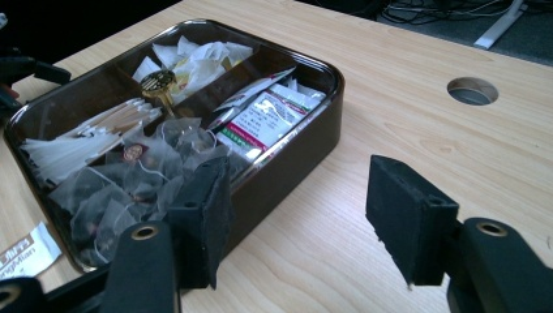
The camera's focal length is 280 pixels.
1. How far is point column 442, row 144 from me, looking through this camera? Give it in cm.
27.2cm
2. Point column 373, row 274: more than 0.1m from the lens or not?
yes
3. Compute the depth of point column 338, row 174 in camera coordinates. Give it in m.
0.265m
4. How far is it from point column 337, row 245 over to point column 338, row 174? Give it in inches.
2.7in
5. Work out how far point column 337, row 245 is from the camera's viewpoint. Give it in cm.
22.2cm
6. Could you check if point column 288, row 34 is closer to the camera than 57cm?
yes
